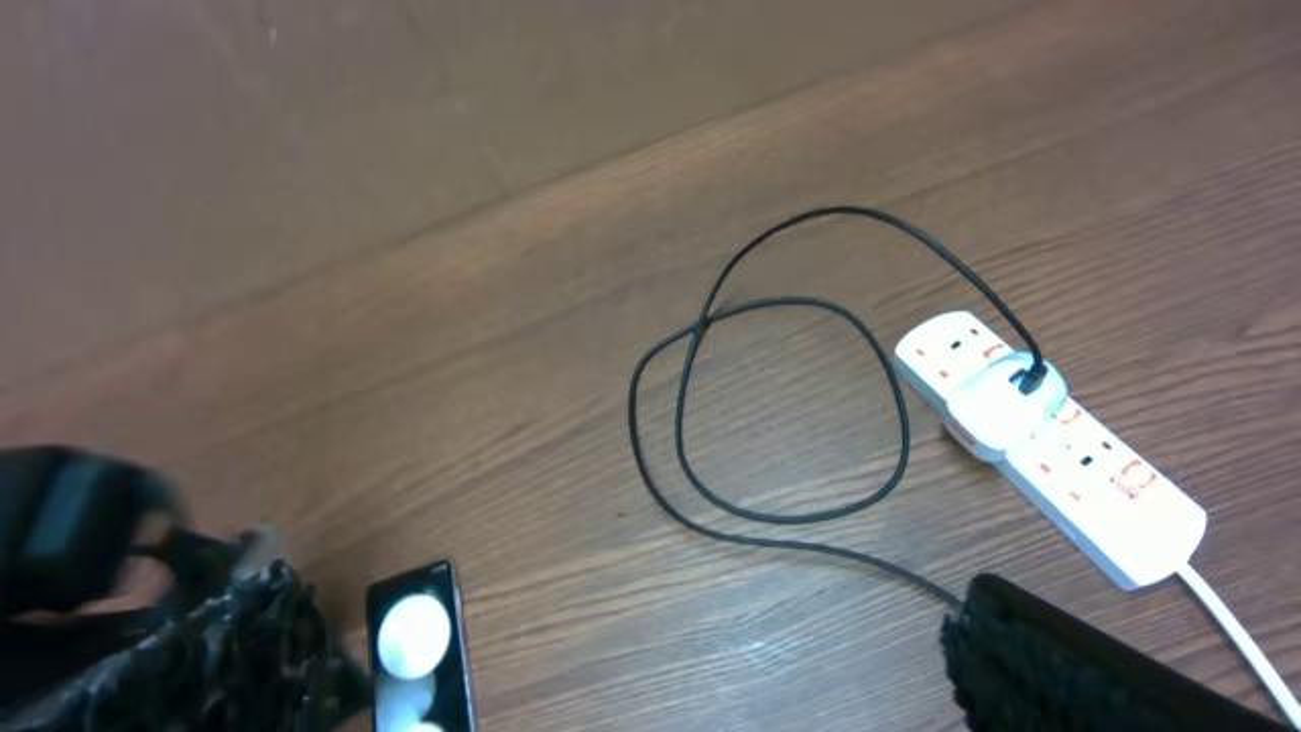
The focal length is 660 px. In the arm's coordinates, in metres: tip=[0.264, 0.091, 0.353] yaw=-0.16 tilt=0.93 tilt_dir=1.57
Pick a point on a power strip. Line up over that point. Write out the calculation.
Power strip: at (1123, 511)
Where the gripper would land: (767, 685)
Gap right in the picture ≈ 0.217 m
Gap up in the picture ≈ 0.093 m
Picture right, in the arm's axes = (cos(yaw), sin(yaw)) = (cos(-0.16), sin(-0.16)) = (0.987, -0.159)
Picture up, in the arm's axes = (-sin(yaw), cos(yaw)) = (0.159, 0.987)
Move = gap right * picture right + gap up * picture up = 0.217 * (0.987, -0.159) + 0.093 * (0.159, 0.987) = (0.229, 0.057) m
Target = tip + move = (0.264, 0.091) + (0.229, 0.057) = (0.493, 0.148) m
Length of the move = sqrt(0.229^2 + 0.057^2) = 0.236 m
Lined up before moving (within 0.02 m)? 0.236 >= 0.02, so no
